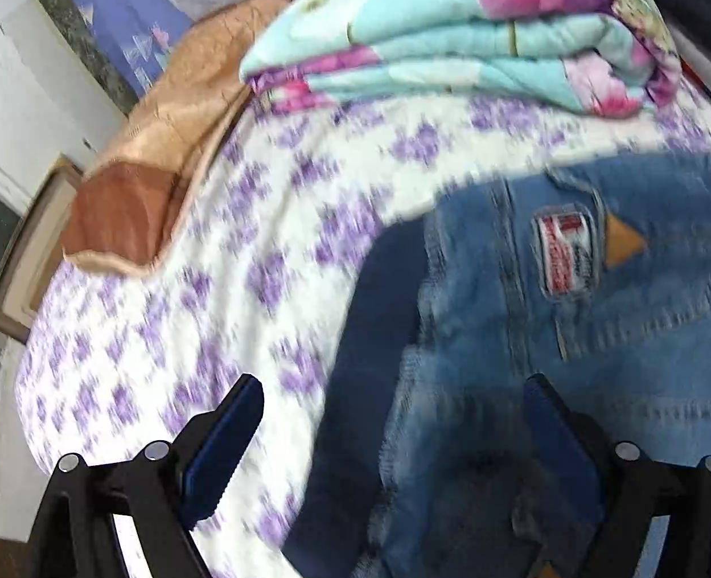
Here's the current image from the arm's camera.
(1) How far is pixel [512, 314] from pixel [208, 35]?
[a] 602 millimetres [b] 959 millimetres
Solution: a
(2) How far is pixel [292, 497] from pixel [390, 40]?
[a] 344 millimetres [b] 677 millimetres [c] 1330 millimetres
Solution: a
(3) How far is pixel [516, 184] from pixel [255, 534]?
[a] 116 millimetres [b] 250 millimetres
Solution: b
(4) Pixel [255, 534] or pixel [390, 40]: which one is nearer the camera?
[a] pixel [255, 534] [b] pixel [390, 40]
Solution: a
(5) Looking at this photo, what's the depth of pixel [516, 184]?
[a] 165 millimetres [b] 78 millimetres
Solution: a
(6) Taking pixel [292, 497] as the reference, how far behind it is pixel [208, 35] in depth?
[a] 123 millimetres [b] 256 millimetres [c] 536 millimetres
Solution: b
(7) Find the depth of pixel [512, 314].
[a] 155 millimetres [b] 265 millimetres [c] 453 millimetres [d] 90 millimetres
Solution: a
